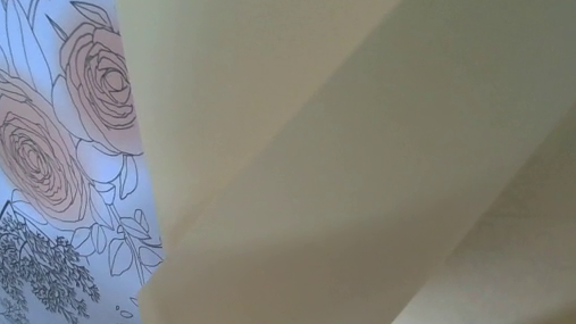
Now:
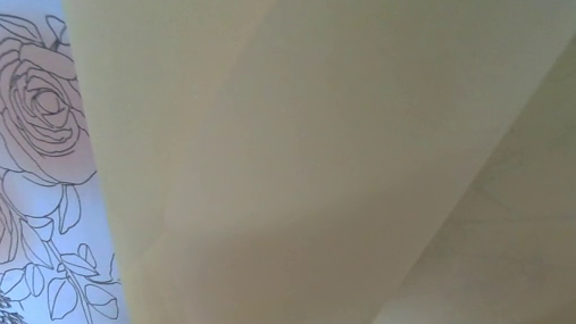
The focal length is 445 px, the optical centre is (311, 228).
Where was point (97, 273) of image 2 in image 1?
[149, 237]
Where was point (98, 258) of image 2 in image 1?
[150, 223]
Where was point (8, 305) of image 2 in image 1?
[77, 259]
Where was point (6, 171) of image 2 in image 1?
[79, 140]
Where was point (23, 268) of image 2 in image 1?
[90, 227]
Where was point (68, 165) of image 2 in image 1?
[128, 137]
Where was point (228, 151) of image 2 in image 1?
[262, 132]
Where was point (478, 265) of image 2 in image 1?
[491, 257]
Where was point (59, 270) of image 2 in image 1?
[118, 231]
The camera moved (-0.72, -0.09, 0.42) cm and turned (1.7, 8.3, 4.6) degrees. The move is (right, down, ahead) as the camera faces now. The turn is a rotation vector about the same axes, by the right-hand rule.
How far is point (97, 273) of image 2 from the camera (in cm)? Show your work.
In image 1: (149, 237)
Lens distortion: small
Without the rotation = (149, 237) rotated by (-1.7, -8.3, -4.6) degrees = (73, 268)
Parallax in x = 73 - 97 = -24 px
Pixels from centre = 73 - 311 = -238 px
Depth = (focal length * move right - pixels from centre * move ahead) / parallax = (445 * (-0.72) - (-238) * 0.42) / (-24) = (-320.4 - (-99.96)) / (-24) = -220.44 / (-24) = 9.2 cm
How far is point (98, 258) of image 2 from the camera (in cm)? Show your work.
In image 1: (150, 223)
Lens distortion: small
Without the rotation = (150, 223) rotated by (-1.7, -8.3, -4.6) degrees = (73, 253)
Parallax in x = 73 - 98 = -25 px
Pixels from centre = 73 - 311 = -238 px
Depth = (focal length * move right - pixels from centre * move ahead) / parallax = (445 * (-0.72) - (-238) * 0.42) / (-25) = (-320.4 - (-99.96)) / (-25) = -220.44 / (-25) = 8.8 cm
